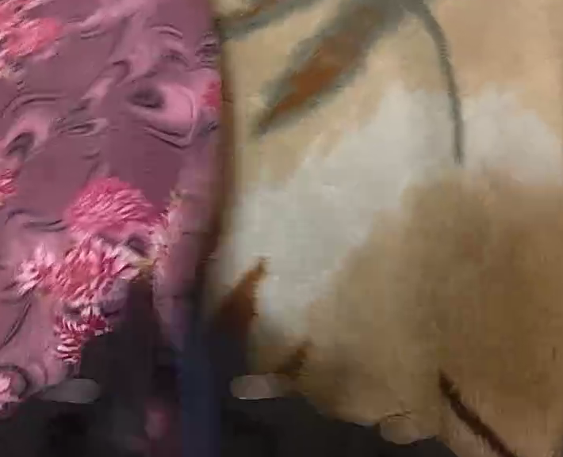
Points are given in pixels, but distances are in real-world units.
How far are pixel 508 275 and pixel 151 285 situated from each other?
9.2 cm

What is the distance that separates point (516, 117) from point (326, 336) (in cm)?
7.9

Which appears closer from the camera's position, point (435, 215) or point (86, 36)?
point (435, 215)

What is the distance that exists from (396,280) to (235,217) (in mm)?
47

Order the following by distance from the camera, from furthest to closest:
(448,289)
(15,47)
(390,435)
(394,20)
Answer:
1. (15,47)
2. (394,20)
3. (448,289)
4. (390,435)

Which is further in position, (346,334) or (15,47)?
(15,47)

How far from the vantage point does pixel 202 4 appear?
16.0 cm

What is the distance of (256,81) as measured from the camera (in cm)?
14.8

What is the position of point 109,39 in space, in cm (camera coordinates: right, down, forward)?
(-6.1, -6.9, 16.0)

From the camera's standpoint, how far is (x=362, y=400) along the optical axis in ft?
0.381

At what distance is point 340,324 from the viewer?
0.399 feet

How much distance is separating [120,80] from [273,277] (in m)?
0.085

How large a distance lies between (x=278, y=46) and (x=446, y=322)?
0.099m

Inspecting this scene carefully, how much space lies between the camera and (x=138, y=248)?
13.0 cm

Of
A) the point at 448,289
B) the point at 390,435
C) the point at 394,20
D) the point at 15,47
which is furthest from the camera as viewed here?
the point at 15,47

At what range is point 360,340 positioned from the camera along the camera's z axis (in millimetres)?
119

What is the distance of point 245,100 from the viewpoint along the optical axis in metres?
0.147

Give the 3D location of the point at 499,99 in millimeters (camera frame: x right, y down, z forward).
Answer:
(65, -34, 129)

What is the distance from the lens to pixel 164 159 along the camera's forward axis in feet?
0.452

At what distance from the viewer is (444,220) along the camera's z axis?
0.122m

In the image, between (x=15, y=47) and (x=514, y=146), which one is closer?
(x=514, y=146)

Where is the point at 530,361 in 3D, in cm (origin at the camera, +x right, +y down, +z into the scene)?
(6.2, 3.3, 10.6)

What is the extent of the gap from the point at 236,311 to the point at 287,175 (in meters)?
0.040
